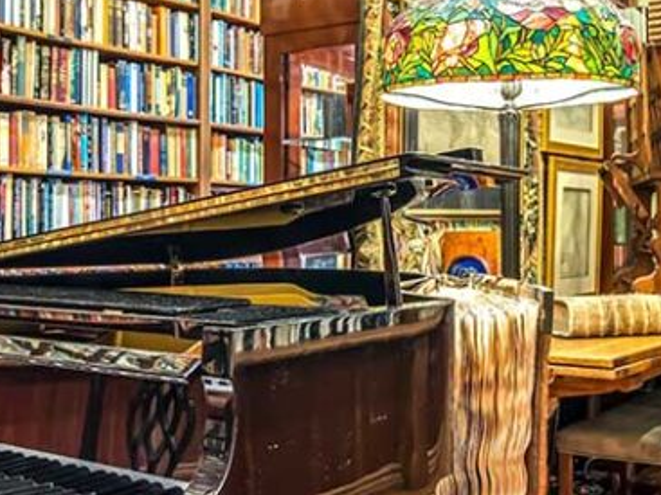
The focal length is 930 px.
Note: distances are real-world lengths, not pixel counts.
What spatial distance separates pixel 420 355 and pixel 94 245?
0.72 metres

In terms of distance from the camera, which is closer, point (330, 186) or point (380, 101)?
point (330, 186)

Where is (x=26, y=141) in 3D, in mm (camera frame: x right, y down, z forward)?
(-1107, -389, 3480)

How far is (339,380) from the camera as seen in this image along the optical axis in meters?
1.24

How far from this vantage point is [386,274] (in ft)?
4.77

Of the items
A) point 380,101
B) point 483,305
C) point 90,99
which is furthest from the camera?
point 90,99

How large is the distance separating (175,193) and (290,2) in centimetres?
139

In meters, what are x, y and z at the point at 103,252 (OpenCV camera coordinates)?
(-0.46, 0.01, 1.95)

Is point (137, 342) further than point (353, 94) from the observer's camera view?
No

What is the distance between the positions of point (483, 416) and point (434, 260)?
119 centimetres

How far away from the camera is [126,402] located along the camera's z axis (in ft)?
4.38

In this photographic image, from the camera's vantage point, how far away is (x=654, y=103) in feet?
12.9

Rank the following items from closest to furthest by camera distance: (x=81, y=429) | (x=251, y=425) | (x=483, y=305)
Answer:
(x=251, y=425), (x=81, y=429), (x=483, y=305)

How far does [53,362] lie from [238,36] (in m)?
3.17

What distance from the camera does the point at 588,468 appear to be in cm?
342

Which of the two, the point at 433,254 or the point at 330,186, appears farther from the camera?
the point at 433,254

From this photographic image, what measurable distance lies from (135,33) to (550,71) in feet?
7.93

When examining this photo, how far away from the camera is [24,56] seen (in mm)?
3463

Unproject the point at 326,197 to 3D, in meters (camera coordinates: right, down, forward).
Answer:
(0.00, -0.08, 1.43)

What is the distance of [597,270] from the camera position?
13.7 ft

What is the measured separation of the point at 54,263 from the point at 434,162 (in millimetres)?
959

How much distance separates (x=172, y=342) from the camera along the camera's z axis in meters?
1.38

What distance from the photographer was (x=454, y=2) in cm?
184
